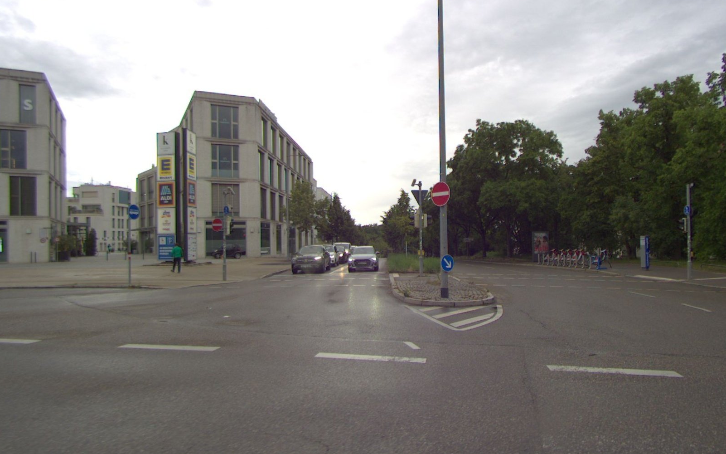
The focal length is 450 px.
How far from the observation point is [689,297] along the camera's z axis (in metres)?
12.1

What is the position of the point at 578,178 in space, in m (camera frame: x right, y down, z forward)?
(19.57, -4.27, 39.82)

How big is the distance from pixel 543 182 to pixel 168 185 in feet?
105

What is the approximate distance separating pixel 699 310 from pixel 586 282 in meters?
6.05

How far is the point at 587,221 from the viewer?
123 feet

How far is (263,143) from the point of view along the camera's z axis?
53.8 meters

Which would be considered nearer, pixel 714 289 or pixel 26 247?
pixel 714 289

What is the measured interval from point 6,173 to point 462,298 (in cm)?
4527

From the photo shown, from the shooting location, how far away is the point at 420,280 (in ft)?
47.3

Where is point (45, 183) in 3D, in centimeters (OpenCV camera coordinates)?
(-2869, -373, 4145)

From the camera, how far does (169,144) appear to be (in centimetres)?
3416

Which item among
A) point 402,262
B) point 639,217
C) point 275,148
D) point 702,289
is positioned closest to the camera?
point 702,289

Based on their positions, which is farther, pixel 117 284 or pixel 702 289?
pixel 117 284

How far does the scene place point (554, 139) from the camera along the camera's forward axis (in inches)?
1602

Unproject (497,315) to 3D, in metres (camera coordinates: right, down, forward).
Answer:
(2.70, 1.70, 8.81)

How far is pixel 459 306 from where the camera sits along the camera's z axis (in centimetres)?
1004

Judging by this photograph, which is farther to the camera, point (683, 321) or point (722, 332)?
point (683, 321)

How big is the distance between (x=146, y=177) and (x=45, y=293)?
61.6 metres

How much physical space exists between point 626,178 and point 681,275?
20635mm

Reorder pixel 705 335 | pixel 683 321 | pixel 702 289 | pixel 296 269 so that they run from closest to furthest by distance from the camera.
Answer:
pixel 705 335, pixel 683 321, pixel 702 289, pixel 296 269

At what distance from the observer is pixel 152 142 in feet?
112

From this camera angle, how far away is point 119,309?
10.2 meters

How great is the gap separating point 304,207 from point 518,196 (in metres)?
19.5
